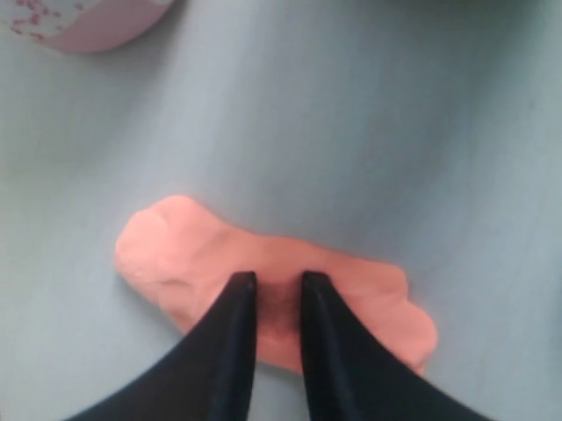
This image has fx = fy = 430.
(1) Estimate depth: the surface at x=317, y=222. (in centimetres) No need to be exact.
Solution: About 12 cm
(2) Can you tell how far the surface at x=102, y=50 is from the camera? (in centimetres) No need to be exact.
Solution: About 13 cm
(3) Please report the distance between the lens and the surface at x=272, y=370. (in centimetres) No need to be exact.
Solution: About 13 cm
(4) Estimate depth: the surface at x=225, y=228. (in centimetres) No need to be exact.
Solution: About 12 cm
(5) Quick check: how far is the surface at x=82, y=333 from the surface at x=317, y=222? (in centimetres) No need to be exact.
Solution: About 9 cm
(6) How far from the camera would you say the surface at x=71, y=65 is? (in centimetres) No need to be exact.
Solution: About 13 cm
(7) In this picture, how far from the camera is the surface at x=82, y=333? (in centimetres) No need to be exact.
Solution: About 14 cm
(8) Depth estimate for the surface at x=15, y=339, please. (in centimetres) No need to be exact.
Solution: About 15 cm
